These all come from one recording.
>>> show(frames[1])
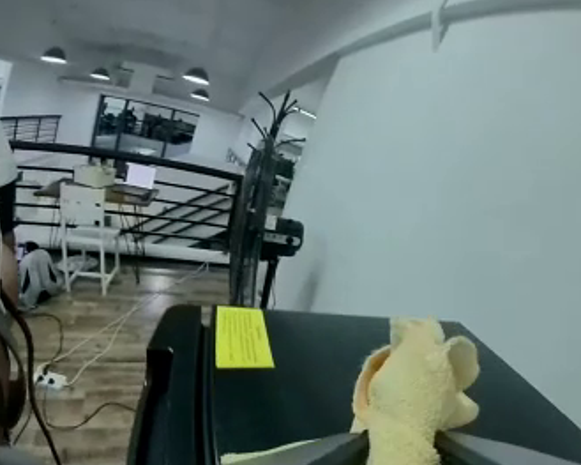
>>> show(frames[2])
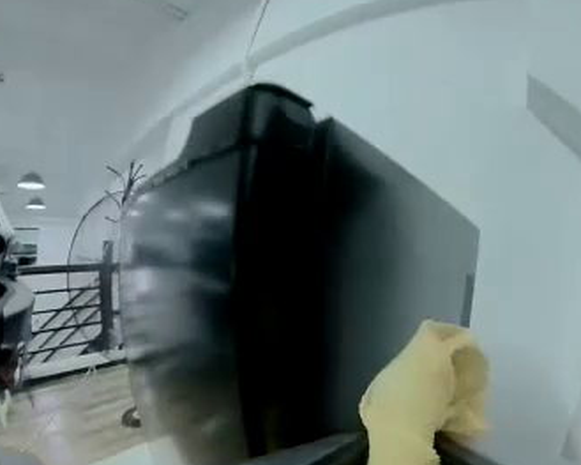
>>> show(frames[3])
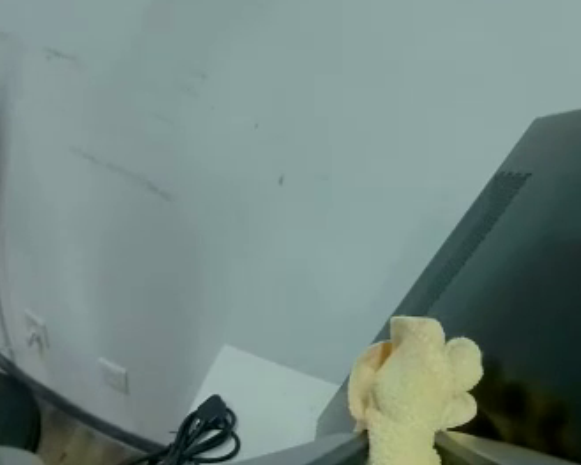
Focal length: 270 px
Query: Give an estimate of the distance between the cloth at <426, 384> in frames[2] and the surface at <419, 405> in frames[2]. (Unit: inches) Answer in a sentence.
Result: The cloth at <426, 384> in frames[2] and the surface at <419, 405> in frames[2] are 0.3 inches apart.
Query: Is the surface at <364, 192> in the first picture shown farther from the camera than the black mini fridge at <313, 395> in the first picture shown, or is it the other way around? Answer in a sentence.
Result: Looking at the surface at <364, 192> in the first picture shown and the black mini fridge at <313, 395> in the first picture shown, the one further back is the surface at <364, 192> in the first picture shown.
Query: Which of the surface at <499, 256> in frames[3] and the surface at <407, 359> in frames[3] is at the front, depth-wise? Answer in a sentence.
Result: Measured from the camera, the closer of the surface at <499, 256> in frames[3] and the surface at <407, 359> in frames[3] is the surface at <407, 359> in frames[3].
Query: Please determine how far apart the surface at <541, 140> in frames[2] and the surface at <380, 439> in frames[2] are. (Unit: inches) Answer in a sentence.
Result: The vector from the surface at <541, 140> in frames[2] to the surface at <380, 439> in frames[2] has a length of 31.0 inches.
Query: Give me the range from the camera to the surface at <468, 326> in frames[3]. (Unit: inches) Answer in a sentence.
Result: The camera is separated from the surface at <468, 326> in frames[3] by 4.9 inches.
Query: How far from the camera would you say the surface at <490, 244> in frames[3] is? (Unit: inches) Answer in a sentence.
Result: The surface at <490, 244> in frames[3] has a depth from the camera of 6.0 inches.
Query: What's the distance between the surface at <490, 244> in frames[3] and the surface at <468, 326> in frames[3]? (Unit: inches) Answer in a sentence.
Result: The segment joining the surface at <490, 244> in frames[3] and the surface at <468, 326> in frames[3] has a length of 2.6 inches.
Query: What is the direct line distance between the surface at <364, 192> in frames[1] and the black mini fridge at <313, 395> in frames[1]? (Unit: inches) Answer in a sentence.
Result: The vector from the surface at <364, 192> in frames[1] to the black mini fridge at <313, 395> in frames[1] has a length of 40.8 inches.
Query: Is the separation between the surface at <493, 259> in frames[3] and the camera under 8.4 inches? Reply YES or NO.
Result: YES
